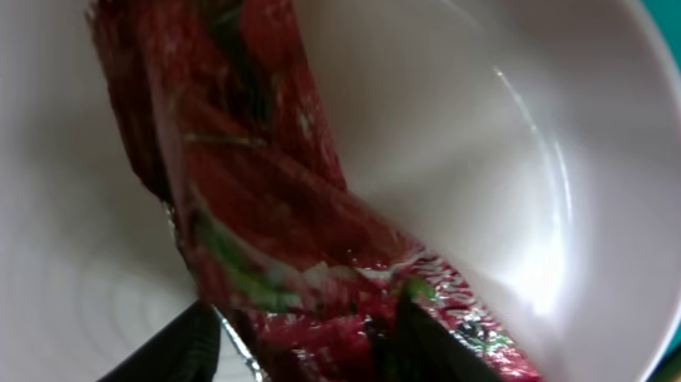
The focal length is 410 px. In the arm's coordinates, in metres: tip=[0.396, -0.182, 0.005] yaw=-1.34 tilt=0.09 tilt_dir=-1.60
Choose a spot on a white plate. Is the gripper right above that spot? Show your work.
White plate: at (553, 49)
Where the gripper would land: (304, 319)
Offset right in the image: about 0.046 m
Offset up in the image: about 0.061 m
Image right, in the arm's axes = (cos(yaw), sin(yaw)) = (cos(-1.34), sin(-1.34)) = (0.229, -0.973)
Image up, in the arm's axes = (-sin(yaw), cos(yaw)) = (0.973, 0.229)
Move = offset right * image right + offset up * image up = 0.046 * (0.229, -0.973) + 0.061 * (0.973, 0.229) = (0.070, -0.031) m
Goal = tip + move = (0.396, -0.182) + (0.070, -0.031) = (0.466, -0.213) m
Length of the move = sqrt(0.070^2 + (-0.031)^2) = 0.077 m
Lined up (within 0.02 m)? 0.077 >= 0.02, so no
